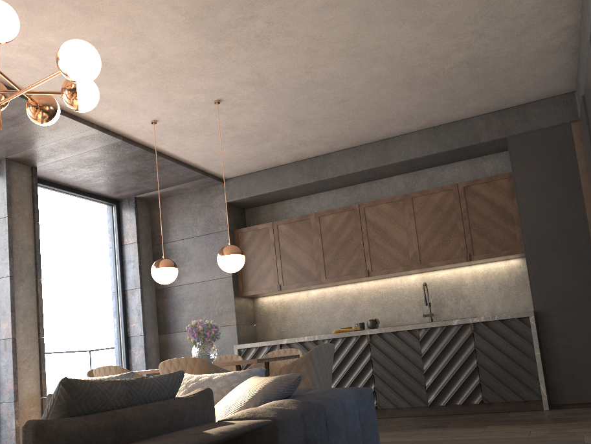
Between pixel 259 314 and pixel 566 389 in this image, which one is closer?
pixel 566 389

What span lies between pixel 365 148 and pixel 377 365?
8.05 ft

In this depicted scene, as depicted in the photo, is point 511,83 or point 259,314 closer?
point 511,83

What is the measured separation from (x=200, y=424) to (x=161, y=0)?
2.83 m

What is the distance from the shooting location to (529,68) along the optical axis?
521 centimetres

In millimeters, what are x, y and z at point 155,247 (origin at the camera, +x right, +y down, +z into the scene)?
(-1872, 349, 7665)

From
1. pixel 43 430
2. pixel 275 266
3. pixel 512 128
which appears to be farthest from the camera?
pixel 275 266

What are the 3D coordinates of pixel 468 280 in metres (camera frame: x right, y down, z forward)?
(1.94, 0.65, 6.37)

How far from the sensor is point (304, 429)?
209 centimetres

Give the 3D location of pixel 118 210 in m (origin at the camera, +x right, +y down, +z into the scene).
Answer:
(-2.33, -0.14, 7.58)

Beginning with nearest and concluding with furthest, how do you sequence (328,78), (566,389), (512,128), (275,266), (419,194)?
1. (328,78)
2. (566,389)
3. (512,128)
4. (419,194)
5. (275,266)

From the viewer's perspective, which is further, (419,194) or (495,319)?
(419,194)

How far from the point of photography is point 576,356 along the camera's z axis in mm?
5338

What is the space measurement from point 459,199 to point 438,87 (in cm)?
137

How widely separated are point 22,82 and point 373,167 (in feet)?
11.9

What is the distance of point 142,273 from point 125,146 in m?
2.11

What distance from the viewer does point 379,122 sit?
6.07m

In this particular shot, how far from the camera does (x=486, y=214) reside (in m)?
6.07

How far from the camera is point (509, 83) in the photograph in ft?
17.9

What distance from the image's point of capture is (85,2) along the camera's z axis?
3689mm

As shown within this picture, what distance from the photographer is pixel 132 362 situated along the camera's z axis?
712cm

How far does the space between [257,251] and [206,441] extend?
564 centimetres

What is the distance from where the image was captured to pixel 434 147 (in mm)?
6292
